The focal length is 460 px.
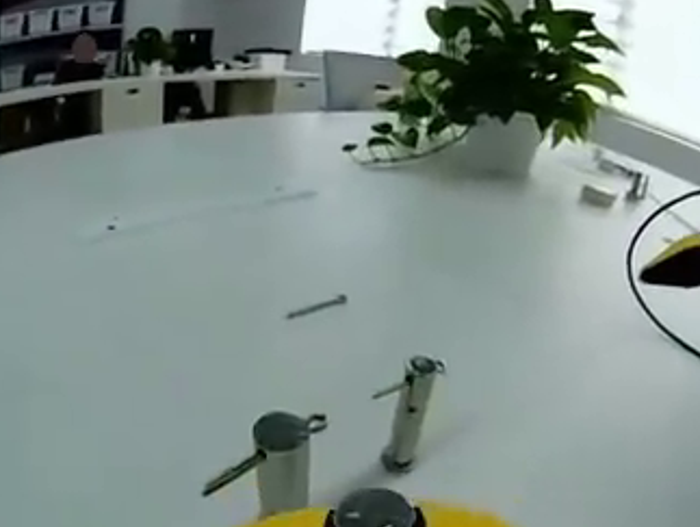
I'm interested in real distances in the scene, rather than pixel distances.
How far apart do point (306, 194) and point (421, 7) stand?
2.955 meters

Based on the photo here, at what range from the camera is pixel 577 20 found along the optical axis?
63.6 centimetres

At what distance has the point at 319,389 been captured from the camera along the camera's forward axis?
258 millimetres

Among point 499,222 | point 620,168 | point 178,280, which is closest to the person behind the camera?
point 178,280

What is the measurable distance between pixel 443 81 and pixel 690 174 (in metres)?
1.762

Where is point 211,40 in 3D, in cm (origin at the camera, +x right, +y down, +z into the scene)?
(-112.1, -182.5, 329.4)

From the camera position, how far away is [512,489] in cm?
20.0

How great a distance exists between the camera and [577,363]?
0.995 feet

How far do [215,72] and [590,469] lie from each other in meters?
3.310

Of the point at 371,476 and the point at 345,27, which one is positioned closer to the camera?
the point at 371,476

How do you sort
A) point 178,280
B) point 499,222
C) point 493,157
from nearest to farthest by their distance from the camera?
1. point 178,280
2. point 499,222
3. point 493,157

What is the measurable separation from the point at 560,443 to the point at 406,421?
0.107 meters

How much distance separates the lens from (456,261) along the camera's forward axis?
0.439m

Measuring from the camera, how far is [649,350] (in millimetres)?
329

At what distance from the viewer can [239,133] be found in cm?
90.6

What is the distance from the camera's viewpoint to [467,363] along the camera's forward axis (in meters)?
0.293

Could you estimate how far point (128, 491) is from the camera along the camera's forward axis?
17.5cm

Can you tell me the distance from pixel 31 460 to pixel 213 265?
0.229 m

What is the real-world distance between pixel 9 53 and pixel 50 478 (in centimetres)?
521.5

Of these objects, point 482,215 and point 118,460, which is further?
point 482,215

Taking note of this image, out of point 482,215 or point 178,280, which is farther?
point 482,215

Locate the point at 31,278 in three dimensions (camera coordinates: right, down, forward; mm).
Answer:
(-277, 6, 330)

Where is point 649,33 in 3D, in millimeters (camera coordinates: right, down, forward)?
(1496, -1224, 1768)
